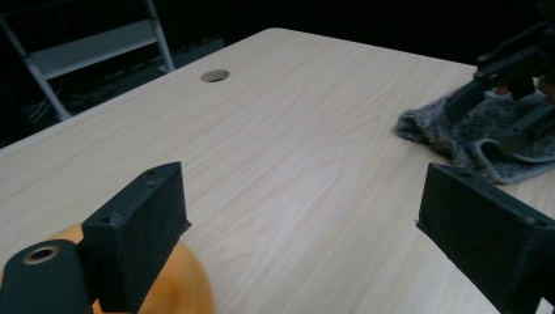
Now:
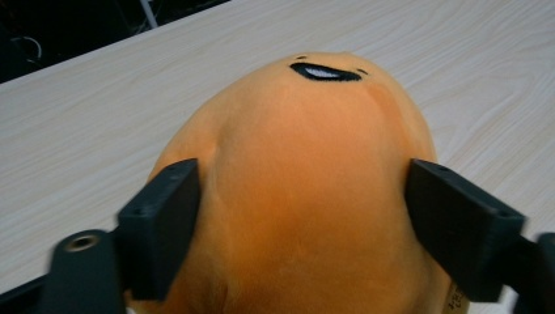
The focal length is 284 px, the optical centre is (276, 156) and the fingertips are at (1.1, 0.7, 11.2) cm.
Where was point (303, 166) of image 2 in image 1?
out of view
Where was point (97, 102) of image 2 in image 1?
out of view
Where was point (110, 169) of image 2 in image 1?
out of view
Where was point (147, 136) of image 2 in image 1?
out of view
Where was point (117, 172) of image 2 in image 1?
out of view
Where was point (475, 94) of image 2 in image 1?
[303, 184]
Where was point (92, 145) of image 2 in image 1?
out of view
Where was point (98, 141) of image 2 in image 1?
out of view
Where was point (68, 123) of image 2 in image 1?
out of view
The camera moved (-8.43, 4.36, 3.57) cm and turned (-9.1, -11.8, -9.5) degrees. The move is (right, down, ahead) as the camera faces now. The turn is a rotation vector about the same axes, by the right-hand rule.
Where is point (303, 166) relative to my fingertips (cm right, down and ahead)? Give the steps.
Match in image 1: out of view, so can't triangulate
Depth ~ 8.6 cm
Right of the camera = (x - centre x) * depth / focal length = (303 - 276) * 8.6 / 284 = 0.8 cm
Down from the camera = (y - centre y) * depth / focal length = (166 - 156) * 8.6 / 284 = 0.3 cm
Offset = (right, down, depth) - fingertips = (0.8, 0.3, 8.6) - (1.1, 0.7, 11.2) = (-0.3, -0.4, -2.6) cm
Would closing now pinch that exact spot? maybe
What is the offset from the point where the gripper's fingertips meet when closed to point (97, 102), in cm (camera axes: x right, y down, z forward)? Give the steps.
Match in image 1: out of view, so can't triangulate
Depth ~ 28.7 cm
Right of the camera = (x - centre x) * depth / focal length = (97 - 276) * 28.7 / 284 = -18.1 cm
Down from the camera = (y - centre y) * depth / focal length = (102 - 156) * 28.7 / 284 = -5.5 cm
Offset = (right, down, depth) - fingertips = (-18.1, -5.5, 28.7) - (1.1, 0.7, 11.2) = (-19.2, -6.2, 17.5) cm
Would closing now pinch that exact spot? no
